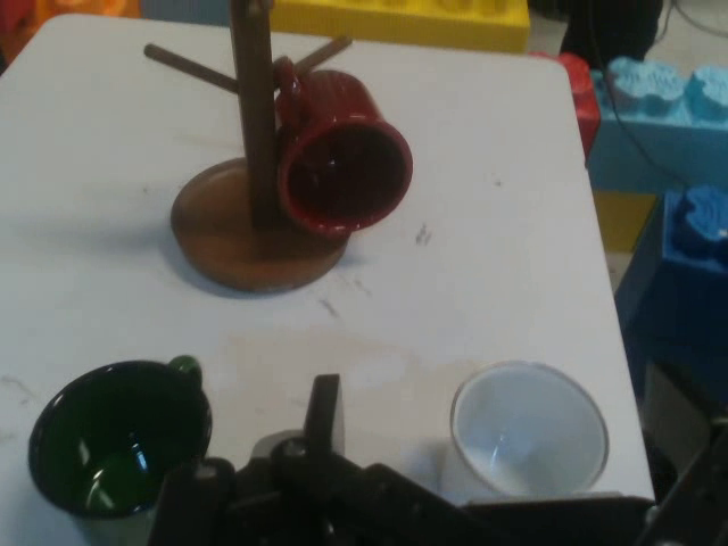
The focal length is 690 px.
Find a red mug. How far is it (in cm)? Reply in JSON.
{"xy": [345, 162], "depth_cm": 56.6}
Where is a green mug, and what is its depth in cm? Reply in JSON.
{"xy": [132, 420], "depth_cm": 41.0}
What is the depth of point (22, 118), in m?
0.65
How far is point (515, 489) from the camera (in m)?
0.42
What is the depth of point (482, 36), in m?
1.06
